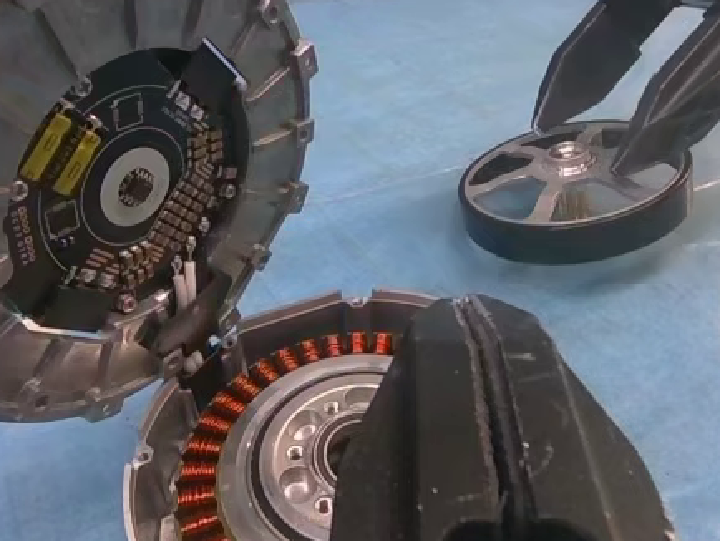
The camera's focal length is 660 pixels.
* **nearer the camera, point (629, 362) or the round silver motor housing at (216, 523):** the round silver motor housing at (216, 523)
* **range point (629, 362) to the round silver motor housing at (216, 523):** 5 inches
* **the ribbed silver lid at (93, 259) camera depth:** 5 inches
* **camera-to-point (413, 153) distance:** 12 inches
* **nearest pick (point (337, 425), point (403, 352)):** point (403, 352)
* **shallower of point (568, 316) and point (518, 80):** point (568, 316)
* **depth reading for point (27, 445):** 7 inches
